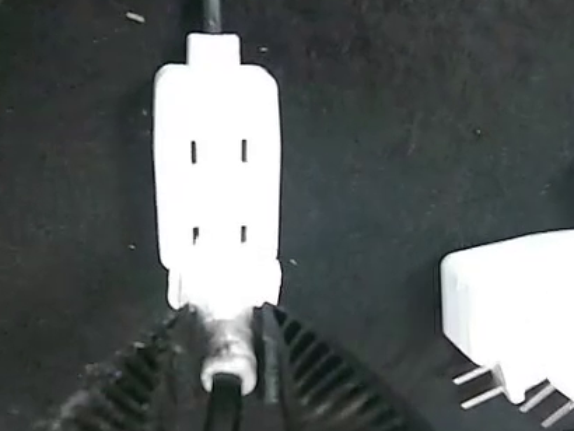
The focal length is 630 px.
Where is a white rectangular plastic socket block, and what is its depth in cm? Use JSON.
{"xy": [217, 128], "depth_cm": 14.9}
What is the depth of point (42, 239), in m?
0.172
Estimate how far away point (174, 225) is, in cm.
15.2
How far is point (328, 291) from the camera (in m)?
0.193
